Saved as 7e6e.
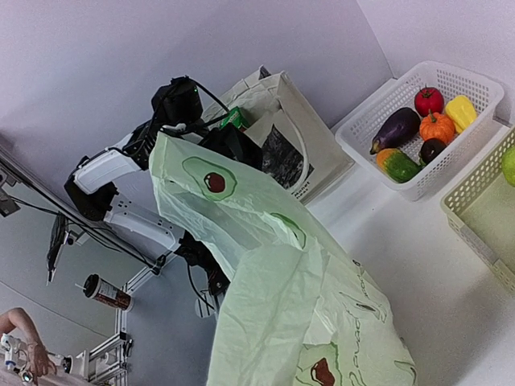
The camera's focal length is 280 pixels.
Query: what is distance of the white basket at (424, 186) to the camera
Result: The white basket at (424, 186) appears at a camera distance of 458 millimetres.
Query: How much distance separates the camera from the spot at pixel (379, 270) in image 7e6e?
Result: The distance between the lens and the spot at pixel (379, 270) in image 7e6e is 469 millimetres.
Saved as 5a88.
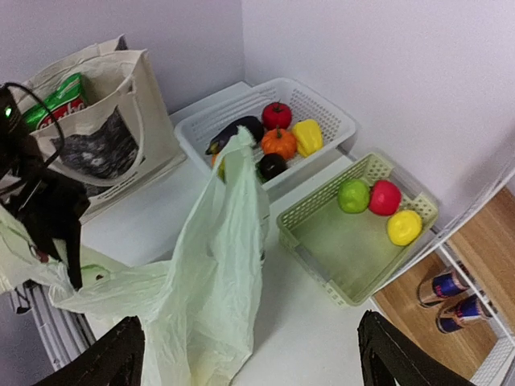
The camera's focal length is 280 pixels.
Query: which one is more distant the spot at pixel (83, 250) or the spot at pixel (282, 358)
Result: Depth comparison of the spot at pixel (83, 250) and the spot at pixel (282, 358): the farther is the spot at pixel (282, 358).
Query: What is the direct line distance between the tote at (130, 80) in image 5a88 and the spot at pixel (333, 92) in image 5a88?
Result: The distance separating the tote at (130, 80) in image 5a88 and the spot at pixel (333, 92) in image 5a88 is roughly 465 millimetres.
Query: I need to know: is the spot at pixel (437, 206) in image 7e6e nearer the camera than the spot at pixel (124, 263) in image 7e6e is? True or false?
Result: True
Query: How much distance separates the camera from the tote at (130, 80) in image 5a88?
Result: The camera's distance to the tote at (130, 80) in image 5a88 comes out to 391 millimetres.
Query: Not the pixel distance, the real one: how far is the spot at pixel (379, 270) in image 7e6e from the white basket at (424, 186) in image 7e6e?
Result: The real-world distance between the spot at pixel (379, 270) in image 7e6e and the white basket at (424, 186) in image 7e6e is approximately 181 millimetres.
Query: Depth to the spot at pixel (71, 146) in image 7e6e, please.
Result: Seen from the camera, the spot at pixel (71, 146) in image 7e6e lies at a depth of 639 millimetres.
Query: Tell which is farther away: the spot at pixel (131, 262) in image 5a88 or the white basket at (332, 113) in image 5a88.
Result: Depth comparison of the spot at pixel (131, 262) in image 5a88 and the white basket at (332, 113) in image 5a88: the farther is the white basket at (332, 113) in image 5a88.
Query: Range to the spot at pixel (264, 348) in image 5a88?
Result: The distance from the camera to the spot at pixel (264, 348) in image 5a88 is 426 millimetres.
